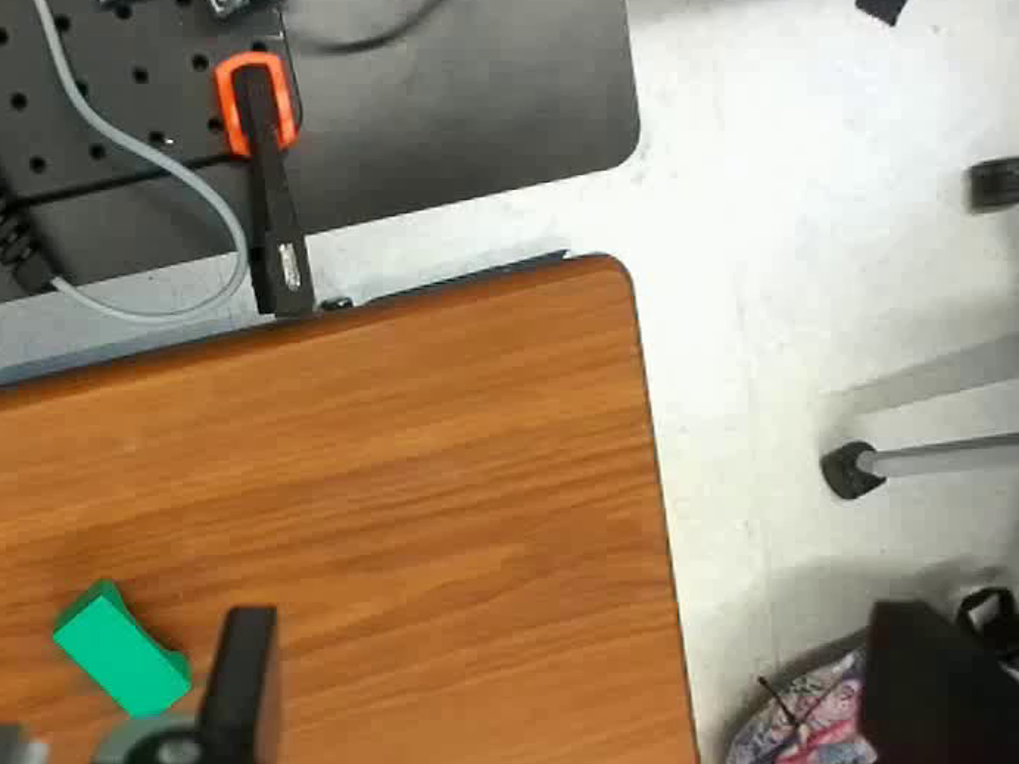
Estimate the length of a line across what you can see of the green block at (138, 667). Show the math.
Physical span ~ 6.2 cm
Opposite edges: (74, 603), (174, 703)
Span in pixels = sqrt((174 - 74)**2 + (703 - 603)**2) = 141 px
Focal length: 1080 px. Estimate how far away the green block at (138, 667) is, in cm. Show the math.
Depth = focal length * physical span / span in pixels = 1080 * 6.2 / 141 = 47.5 cm
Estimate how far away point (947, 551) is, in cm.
141.6
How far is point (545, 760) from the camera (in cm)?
56.1
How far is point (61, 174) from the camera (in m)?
0.46
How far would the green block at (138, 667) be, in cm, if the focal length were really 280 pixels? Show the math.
Depth = focal length * physical span / span in pixels = 280 * 6.2 / 141 = 12.3 cm
